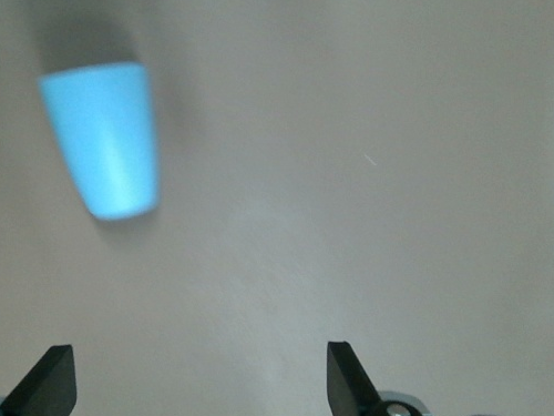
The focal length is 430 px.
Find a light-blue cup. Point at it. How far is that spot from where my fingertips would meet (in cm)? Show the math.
Where the fingertips would meet: at (201, 350), depth ≈ 16.4 cm
Light-blue cup: at (98, 105), depth ≈ 28.3 cm
Ahead = object depth - fingertip depth = 28.3 - 16.4 = 11.9 cm
Right of the fingertips ≈ -7.6 cm
Down from the fingertips ≈ -11.8 cm
Straight-line distance = sqrt(ahead^2 + right^2 + down^2) = sqrt(11.9^2 + (-7.6)^2 + (-11.8)^2) = 18.4 cm
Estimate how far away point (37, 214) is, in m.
0.36
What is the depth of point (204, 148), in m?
0.36
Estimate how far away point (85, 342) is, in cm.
37.9
